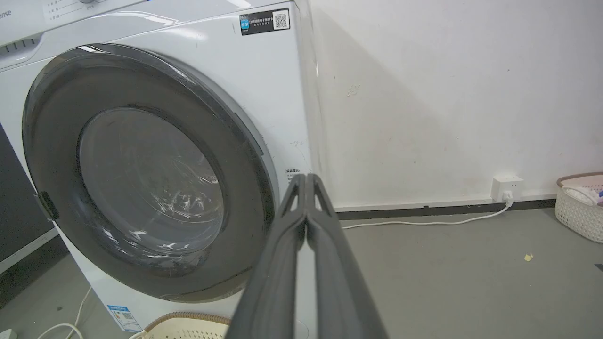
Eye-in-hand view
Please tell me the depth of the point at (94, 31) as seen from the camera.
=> approx. 33.5 cm
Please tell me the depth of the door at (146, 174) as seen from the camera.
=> approx. 46.6 cm
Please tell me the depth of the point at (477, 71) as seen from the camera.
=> approx. 74.7 cm
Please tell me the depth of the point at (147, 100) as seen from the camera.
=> approx. 33.3 cm
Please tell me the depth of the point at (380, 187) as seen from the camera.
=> approx. 94.2 cm
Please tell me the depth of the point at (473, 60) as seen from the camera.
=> approx. 73.7 cm
